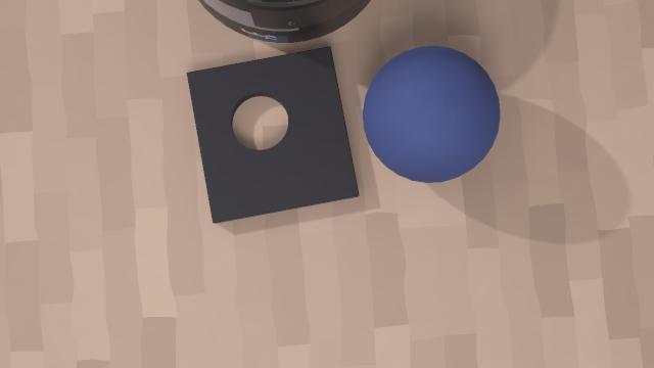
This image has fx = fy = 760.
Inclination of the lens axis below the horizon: 85 degrees
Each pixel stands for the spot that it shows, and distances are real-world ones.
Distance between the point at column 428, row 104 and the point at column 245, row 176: 11 centimeters
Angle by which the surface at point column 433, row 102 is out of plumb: 82 degrees
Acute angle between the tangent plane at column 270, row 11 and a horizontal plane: 90 degrees
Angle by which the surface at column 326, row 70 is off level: 0 degrees
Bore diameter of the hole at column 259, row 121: 3 centimeters
